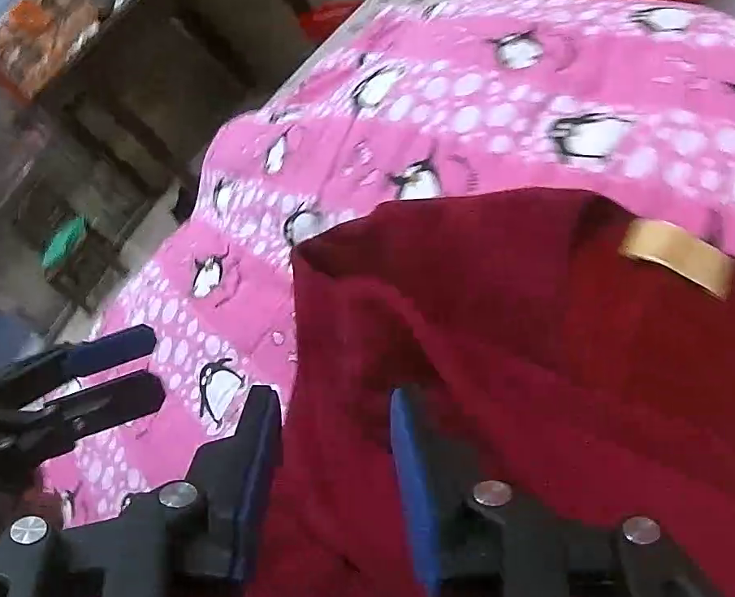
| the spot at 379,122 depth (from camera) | 34 centimeters |
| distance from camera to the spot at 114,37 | 131 centimeters |
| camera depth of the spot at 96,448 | 39 centimeters |
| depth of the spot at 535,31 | 31 centimeters |
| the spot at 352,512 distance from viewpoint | 22 centimeters |
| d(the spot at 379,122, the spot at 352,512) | 26 centimeters |
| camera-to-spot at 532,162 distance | 25 centimeters |
